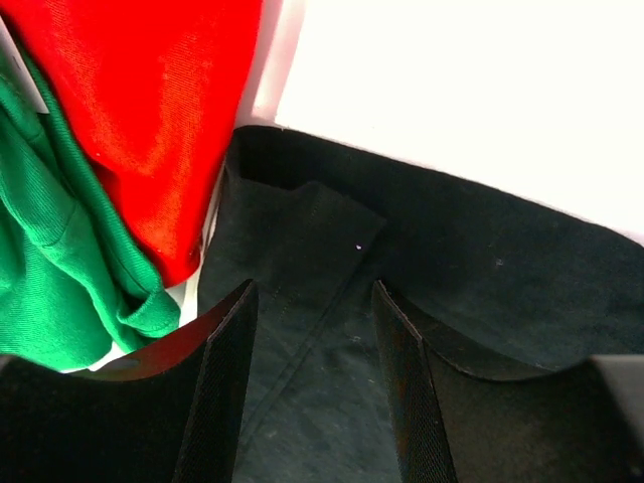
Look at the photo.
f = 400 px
Q: Please estimate the fingertips' distance from the green cloth at (82, 291). Report lengths in meters.
A: approx 0.088 m
Q: Current distance from fingertips to the black cloth at (320, 218) (meters)?
A: Estimated at 0.028 m.
